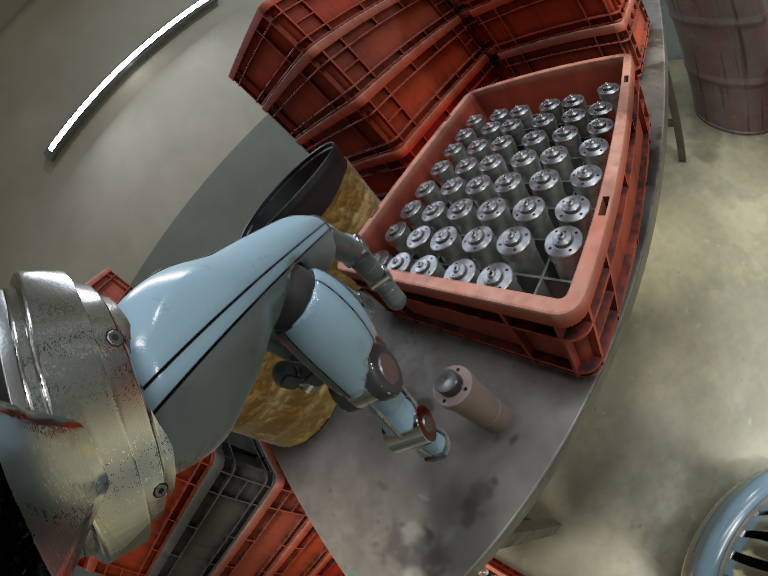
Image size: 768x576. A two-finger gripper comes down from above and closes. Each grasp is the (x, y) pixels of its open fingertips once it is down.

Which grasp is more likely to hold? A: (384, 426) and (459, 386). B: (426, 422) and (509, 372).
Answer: B

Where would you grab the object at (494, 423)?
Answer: [[444, 424], [487, 368]]

